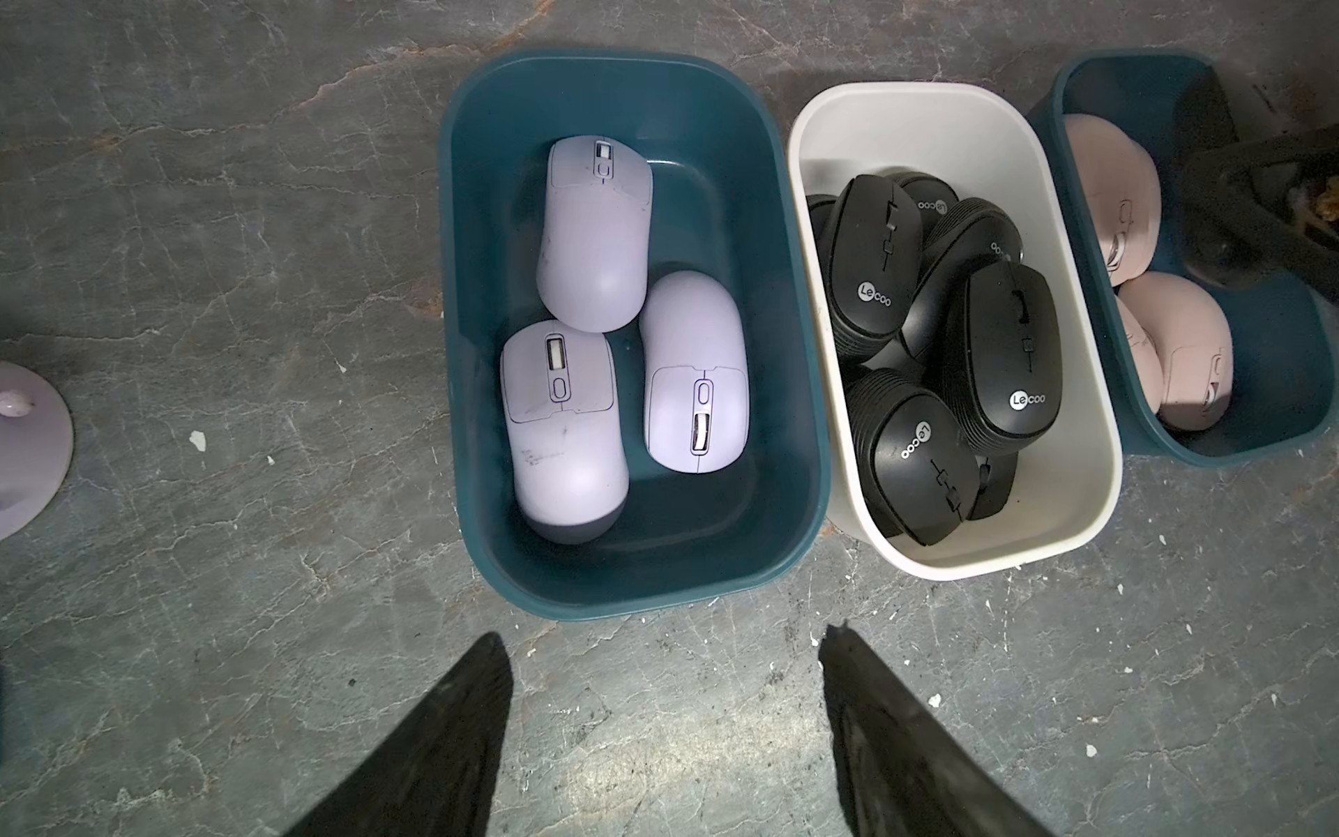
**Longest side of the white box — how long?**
Physically, the white box is about 249 mm in length.

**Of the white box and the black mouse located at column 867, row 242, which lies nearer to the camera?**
Looking at the white box and the black mouse located at column 867, row 242, the camera sits closer to the black mouse.

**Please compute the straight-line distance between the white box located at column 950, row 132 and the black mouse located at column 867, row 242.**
The vector from the white box located at column 950, row 132 to the black mouse located at column 867, row 242 has a length of 111 mm.

